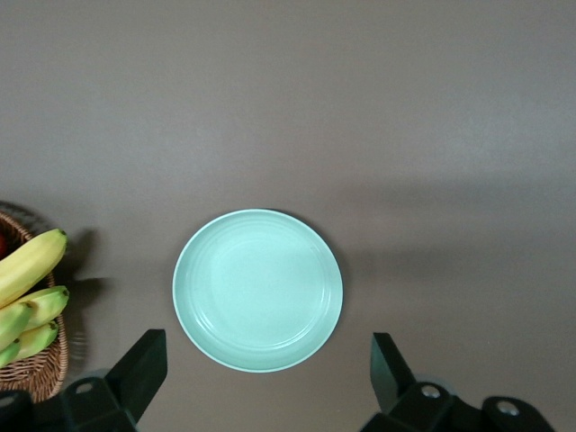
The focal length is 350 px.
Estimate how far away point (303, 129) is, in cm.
40.4
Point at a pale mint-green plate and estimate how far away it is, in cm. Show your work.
Pixel: (256, 288)
Opposite edges: (172, 290), (342, 290)
Apparent size = 342 - 172 = 170 px
Physical size ≈ 19.9 cm
Depth = focal length · physical size / apparent size = 350 · 19.9 / 170 = 41.0 cm
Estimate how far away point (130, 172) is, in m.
0.415
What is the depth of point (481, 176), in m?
0.408
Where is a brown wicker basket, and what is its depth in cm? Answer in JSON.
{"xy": [37, 374], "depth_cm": 44.3}
